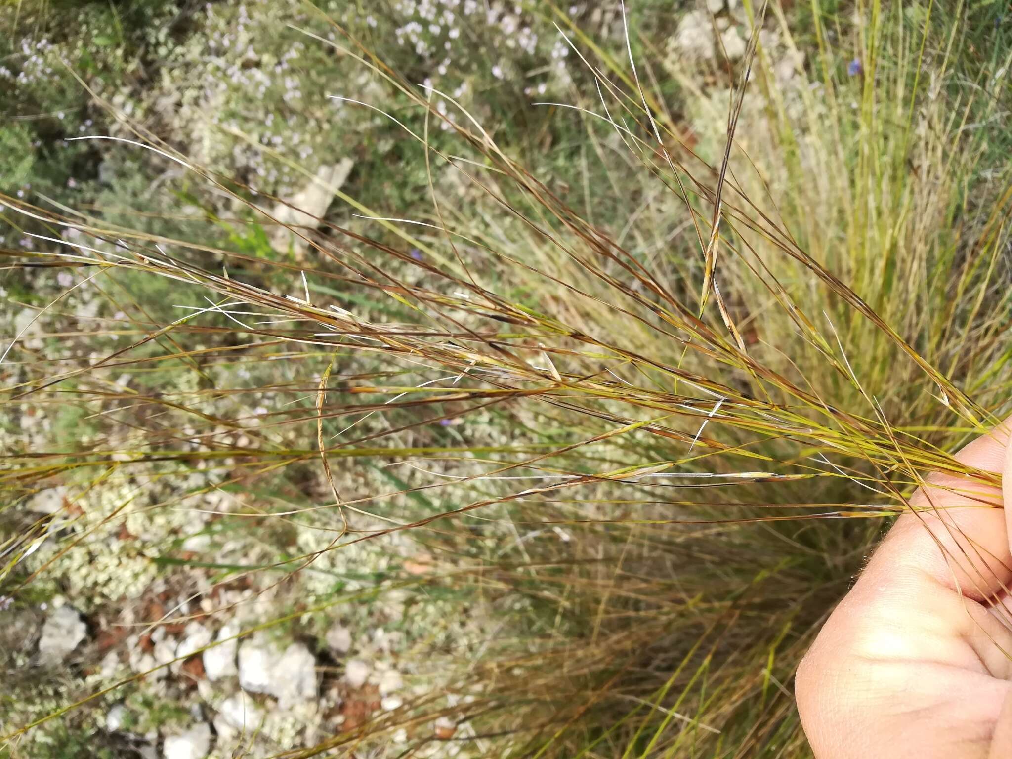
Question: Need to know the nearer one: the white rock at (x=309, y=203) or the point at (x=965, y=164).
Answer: Going with the point at (x=965, y=164).

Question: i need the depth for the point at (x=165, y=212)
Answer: 102.4 cm or so.

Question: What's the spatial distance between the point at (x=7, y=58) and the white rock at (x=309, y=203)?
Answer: approx 40.3 cm

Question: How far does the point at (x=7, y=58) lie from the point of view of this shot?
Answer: Maybe 106.3 cm.

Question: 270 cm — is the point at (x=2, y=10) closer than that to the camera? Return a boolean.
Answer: true

